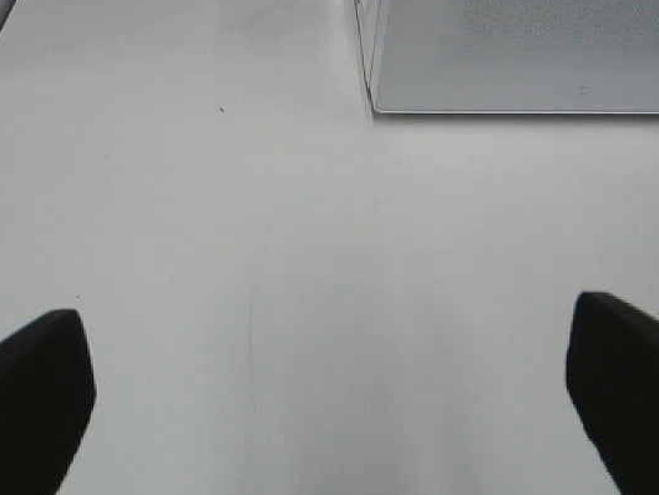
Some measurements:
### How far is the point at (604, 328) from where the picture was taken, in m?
0.109 meters.

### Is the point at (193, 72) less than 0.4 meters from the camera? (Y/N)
N.

